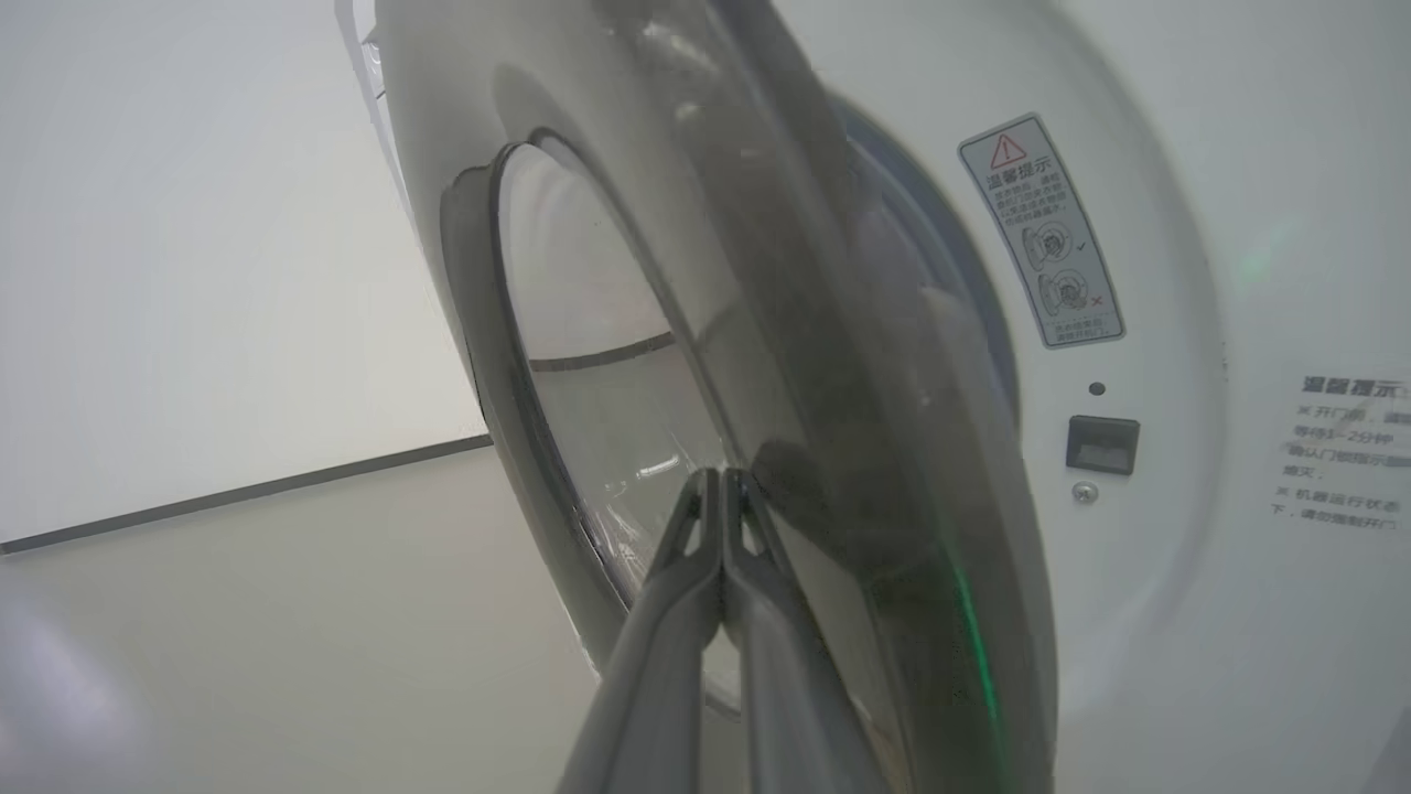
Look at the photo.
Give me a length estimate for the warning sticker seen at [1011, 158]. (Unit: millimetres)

Maybe 79 mm.

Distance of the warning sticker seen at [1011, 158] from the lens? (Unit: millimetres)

Roughly 175 mm from the viewpoint.

